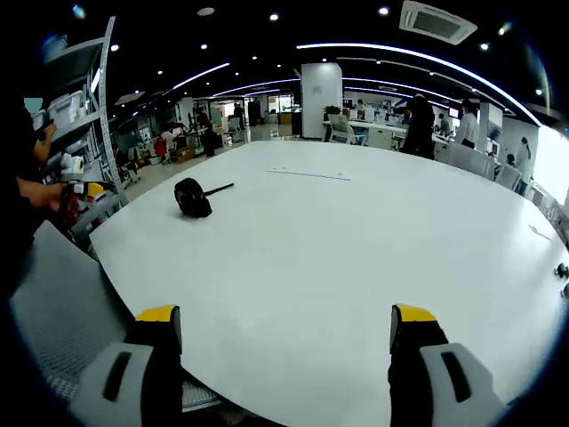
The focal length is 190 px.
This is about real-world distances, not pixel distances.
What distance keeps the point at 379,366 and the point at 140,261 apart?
42.8cm

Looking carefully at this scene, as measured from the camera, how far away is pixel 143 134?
4349mm

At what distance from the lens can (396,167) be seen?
672 mm

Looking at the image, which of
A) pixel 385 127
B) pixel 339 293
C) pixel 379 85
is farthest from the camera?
pixel 379 85

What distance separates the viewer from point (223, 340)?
0.582 feet

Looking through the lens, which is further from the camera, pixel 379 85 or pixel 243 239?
pixel 379 85

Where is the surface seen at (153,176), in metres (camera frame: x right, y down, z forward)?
(-3.091, -0.995, 3.449)

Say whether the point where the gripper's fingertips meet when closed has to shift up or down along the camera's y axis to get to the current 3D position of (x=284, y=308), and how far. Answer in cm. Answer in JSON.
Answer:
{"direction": "down", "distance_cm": 4.8}

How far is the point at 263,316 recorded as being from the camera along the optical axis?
0.679ft

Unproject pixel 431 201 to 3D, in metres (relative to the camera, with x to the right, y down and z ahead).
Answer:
(0.414, -0.053, 0.424)

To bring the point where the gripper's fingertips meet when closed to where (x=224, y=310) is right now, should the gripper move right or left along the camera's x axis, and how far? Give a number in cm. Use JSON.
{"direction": "left", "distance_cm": 8.6}

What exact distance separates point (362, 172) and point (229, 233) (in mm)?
497

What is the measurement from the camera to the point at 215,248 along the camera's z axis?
317 millimetres

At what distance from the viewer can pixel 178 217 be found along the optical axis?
42.1 centimetres

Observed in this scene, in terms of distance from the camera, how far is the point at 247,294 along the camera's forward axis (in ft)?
0.78

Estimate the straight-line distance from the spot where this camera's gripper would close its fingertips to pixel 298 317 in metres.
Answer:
0.10

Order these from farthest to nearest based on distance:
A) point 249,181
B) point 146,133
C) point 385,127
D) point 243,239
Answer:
1. point 146,133
2. point 385,127
3. point 249,181
4. point 243,239

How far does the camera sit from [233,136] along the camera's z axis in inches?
205.39

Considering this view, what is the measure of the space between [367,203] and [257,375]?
414 millimetres

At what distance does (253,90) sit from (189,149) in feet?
10.69

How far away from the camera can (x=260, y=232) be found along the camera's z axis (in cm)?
35.1

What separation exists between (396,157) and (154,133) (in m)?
6.82

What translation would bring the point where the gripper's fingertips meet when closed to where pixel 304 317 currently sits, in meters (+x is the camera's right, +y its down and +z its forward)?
(0.016, 0.055, 0.078)

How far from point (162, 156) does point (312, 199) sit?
5.43 metres

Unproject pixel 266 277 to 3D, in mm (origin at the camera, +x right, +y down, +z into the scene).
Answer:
(-31, 83, 259)

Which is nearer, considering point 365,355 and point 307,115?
point 365,355

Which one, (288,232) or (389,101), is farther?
(389,101)
